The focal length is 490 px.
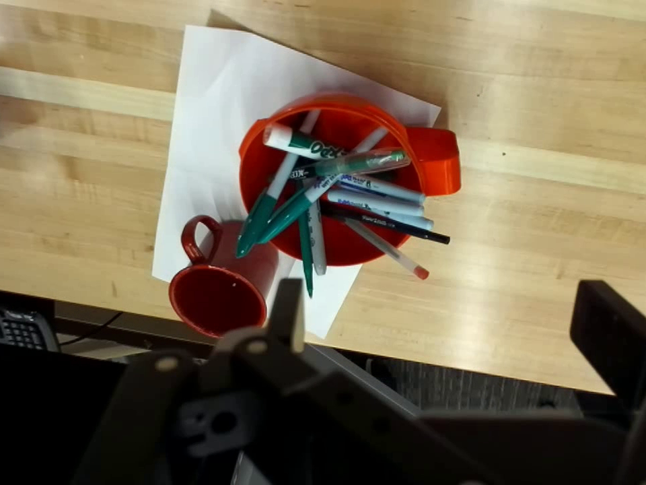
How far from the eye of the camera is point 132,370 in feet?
0.35

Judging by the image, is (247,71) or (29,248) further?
(29,248)

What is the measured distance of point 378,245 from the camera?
38.4 centimetres

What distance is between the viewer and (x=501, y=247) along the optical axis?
1.512ft

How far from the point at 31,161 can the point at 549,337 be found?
0.56 m

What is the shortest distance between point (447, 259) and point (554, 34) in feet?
0.71

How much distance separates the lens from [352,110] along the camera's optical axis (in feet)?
1.06

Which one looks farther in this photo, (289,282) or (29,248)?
(29,248)

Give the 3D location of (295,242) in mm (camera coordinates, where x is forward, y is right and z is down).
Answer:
(408, -22, 0)

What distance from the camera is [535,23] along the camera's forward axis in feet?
1.13

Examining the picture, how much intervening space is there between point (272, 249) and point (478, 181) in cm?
20.4

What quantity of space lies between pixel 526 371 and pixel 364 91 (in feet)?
1.21

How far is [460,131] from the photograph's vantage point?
401 millimetres

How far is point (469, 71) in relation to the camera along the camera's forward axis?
0.37 meters

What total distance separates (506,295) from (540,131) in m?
0.18

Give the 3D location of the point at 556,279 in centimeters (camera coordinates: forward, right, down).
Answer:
(47.1, 22.8, 3.6)

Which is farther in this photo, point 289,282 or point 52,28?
point 52,28

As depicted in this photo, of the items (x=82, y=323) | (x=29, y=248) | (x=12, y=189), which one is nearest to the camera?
(x=12, y=189)

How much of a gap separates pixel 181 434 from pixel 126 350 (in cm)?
188.4

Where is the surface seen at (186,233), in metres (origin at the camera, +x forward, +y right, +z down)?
(0.442, -0.120, -0.008)

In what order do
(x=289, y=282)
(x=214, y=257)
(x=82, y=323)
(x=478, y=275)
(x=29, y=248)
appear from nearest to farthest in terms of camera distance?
1. (x=289, y=282)
2. (x=214, y=257)
3. (x=478, y=275)
4. (x=29, y=248)
5. (x=82, y=323)

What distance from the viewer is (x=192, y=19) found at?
387 mm

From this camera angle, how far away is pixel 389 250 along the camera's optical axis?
0.38m
